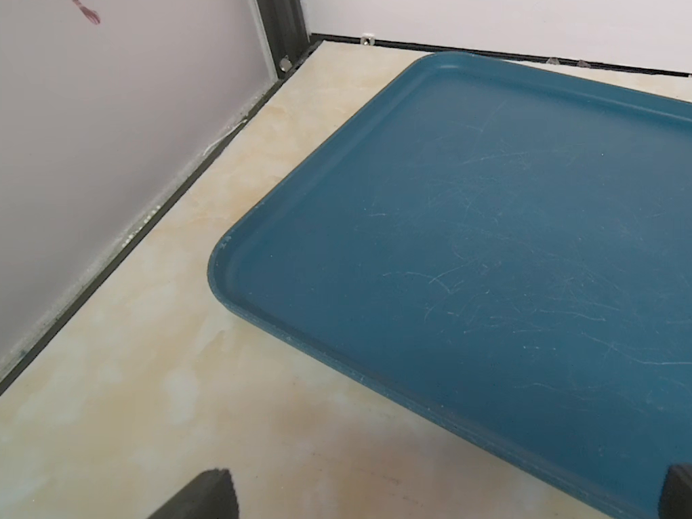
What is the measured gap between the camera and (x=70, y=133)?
12.67 inches

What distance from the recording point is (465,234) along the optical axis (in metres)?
0.249

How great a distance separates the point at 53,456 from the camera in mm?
212

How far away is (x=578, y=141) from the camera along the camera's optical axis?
0.286 meters

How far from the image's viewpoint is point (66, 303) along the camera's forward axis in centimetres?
33.5

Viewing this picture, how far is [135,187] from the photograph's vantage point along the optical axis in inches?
14.50

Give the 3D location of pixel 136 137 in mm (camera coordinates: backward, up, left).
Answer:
(-362, 83, 144)

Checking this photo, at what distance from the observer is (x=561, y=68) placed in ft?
1.148

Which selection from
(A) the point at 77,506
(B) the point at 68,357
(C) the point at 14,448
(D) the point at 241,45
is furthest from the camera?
(D) the point at 241,45

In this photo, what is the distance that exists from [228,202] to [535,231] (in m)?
0.187

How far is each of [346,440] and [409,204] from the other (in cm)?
13.4

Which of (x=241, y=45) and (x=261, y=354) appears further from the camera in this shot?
(x=241, y=45)

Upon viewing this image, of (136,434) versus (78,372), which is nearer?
(136,434)

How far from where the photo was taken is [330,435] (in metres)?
0.194

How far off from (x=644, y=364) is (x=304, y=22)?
430mm

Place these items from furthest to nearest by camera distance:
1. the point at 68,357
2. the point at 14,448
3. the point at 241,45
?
the point at 241,45, the point at 68,357, the point at 14,448

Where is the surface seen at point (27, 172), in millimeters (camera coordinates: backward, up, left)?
(-305, 48, 177)

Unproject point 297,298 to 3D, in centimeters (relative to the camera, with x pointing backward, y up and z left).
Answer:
(-24.0, -1.7, 2.1)

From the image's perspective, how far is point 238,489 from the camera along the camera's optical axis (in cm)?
18.9

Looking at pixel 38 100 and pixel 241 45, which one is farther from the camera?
pixel 241 45

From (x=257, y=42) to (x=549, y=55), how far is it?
0.910 feet

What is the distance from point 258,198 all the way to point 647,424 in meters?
0.239

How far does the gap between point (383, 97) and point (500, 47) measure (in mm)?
156
